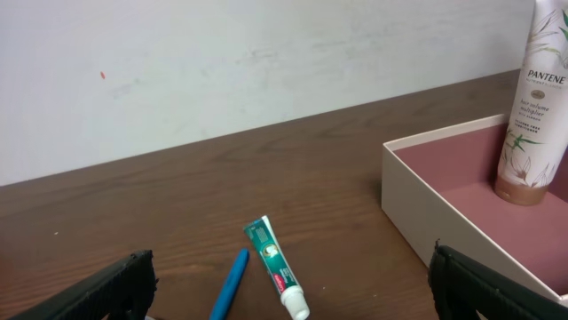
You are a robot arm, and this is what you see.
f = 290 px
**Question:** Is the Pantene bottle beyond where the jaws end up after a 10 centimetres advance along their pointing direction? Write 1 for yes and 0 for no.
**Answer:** 1

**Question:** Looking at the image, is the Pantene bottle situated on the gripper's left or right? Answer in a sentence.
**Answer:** To reach the Pantene bottle, the hand has to go right.

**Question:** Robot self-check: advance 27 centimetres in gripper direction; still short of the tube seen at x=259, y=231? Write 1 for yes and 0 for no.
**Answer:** 0

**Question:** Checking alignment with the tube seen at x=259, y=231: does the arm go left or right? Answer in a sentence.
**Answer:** To bring the tool in line with the tube seen at x=259, y=231, nudge it left.

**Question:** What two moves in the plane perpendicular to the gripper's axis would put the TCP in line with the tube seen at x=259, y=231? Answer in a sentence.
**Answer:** Aligning the claw with the tube seen at x=259, y=231 in the tool frame takes 3.0 centimetres to the left and 14.7 centimetres down.

